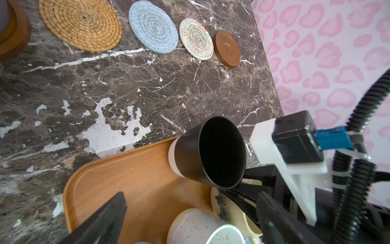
gripper axis vs the black mug seen at (190, 156): inside 1.4 centimetres? Return a boolean.
=> False
Question for the scene: gripper goes 4.3 centimetres ahead in its facing direction — is the black mug seen at (190, 156) still beyond it? Return a boolean.
=> True
